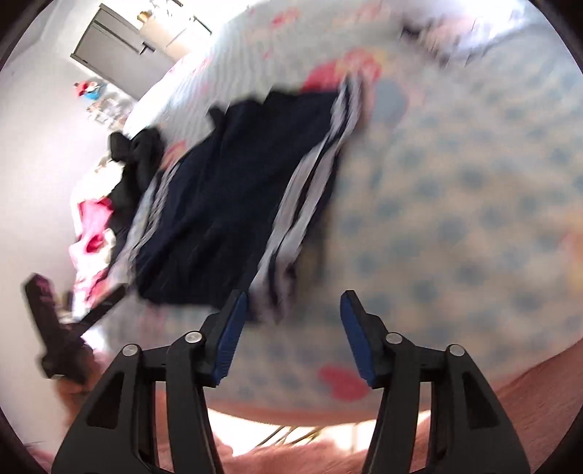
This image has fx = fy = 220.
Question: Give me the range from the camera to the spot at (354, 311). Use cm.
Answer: 9.3 centimetres

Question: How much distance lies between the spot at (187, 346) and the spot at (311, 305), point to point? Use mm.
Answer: 94 millimetres

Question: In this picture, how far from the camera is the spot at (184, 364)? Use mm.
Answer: 59 millimetres

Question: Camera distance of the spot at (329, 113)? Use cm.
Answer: 19.8 centimetres

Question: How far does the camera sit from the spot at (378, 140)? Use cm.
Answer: 16.2 centimetres

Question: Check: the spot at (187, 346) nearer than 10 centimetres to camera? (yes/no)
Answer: yes

